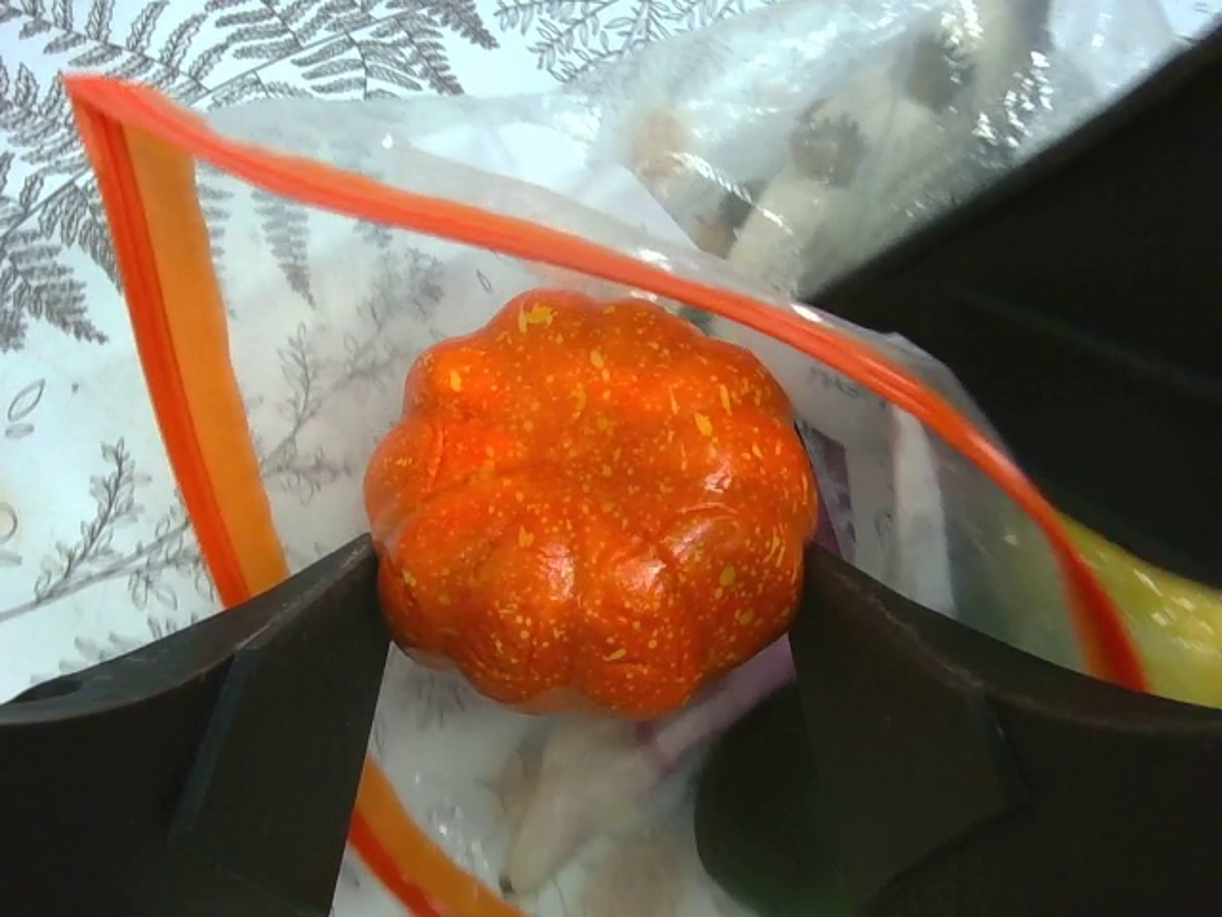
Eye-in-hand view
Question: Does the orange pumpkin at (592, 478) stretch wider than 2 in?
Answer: Yes

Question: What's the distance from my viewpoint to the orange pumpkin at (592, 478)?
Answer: About 12 cm.

